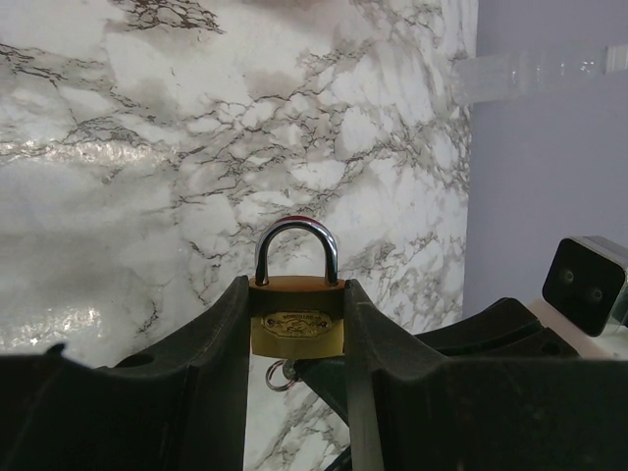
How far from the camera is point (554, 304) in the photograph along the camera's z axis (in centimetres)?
21.1

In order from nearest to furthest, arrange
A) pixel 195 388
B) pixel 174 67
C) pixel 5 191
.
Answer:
pixel 195 388, pixel 5 191, pixel 174 67

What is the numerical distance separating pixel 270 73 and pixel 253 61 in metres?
0.017

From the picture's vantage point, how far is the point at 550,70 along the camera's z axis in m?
0.494

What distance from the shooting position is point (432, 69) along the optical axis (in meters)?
0.510

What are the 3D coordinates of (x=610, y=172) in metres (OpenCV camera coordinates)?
(0.462, -0.107, 0.597)

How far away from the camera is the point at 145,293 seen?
0.213 m

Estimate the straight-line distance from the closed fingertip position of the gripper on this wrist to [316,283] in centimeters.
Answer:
0.7

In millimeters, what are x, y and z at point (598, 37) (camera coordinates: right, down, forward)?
(439, -316, 593)

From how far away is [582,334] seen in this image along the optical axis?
0.640 feet

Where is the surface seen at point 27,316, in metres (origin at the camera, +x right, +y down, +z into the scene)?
(-0.129, 0.034, 0.169)

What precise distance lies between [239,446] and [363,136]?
1.077 feet

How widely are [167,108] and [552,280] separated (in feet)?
0.773

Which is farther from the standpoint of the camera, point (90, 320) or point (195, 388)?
point (90, 320)

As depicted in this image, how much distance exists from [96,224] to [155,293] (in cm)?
5.1

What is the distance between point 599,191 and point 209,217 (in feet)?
2.096

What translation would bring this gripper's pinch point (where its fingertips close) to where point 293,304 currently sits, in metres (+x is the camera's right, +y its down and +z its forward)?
(-0.002, 0.005, -0.006)

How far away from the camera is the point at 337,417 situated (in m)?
0.390

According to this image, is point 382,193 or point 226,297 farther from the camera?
point 382,193

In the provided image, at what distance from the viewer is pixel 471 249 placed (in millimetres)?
732

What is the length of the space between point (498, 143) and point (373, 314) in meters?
0.687

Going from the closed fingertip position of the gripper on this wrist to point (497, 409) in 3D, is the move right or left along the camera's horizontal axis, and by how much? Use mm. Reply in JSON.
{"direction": "right", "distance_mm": 21}

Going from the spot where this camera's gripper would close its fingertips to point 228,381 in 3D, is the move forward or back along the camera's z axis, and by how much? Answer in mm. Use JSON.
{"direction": "back", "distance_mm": 55}

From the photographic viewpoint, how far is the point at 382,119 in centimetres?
41.2

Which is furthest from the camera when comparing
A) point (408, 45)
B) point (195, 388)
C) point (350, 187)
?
point (408, 45)

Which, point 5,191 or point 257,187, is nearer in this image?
point 5,191

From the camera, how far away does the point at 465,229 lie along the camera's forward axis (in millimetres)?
694
